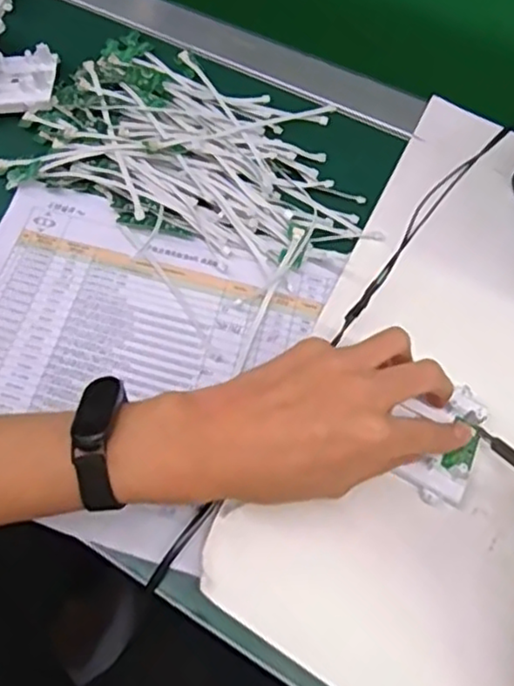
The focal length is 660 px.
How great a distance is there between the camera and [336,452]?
362 millimetres

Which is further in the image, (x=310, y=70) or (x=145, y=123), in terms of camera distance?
(x=310, y=70)

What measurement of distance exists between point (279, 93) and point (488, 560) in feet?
1.129

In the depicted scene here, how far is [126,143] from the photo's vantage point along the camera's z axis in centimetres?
46.6

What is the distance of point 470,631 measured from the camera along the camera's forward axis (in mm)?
415

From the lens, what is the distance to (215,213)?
467 mm

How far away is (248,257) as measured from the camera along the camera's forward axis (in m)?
0.468

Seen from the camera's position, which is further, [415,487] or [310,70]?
[310,70]

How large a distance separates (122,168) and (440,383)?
0.838 feet

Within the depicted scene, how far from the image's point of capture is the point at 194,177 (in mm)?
460

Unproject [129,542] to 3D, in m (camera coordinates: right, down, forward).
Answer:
(-0.072, 0.104, 0.417)

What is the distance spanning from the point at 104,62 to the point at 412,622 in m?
0.438

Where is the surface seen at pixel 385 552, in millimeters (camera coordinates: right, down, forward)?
(72, 109, 426)

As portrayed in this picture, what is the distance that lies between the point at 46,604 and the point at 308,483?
0.393 metres

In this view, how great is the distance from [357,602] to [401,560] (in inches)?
1.29

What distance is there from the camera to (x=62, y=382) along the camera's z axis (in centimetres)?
44.6

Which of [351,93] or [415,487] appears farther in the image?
[351,93]

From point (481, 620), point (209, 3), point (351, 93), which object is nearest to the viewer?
point (481, 620)

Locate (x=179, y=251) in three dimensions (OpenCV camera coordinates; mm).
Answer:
(-56, -66, 469)

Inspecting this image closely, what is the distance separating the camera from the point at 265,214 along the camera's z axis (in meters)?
0.468

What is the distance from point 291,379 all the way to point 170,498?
83 millimetres

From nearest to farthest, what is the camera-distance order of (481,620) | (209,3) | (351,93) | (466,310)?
(481,620) → (466,310) → (351,93) → (209,3)

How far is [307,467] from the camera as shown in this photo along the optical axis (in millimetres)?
362
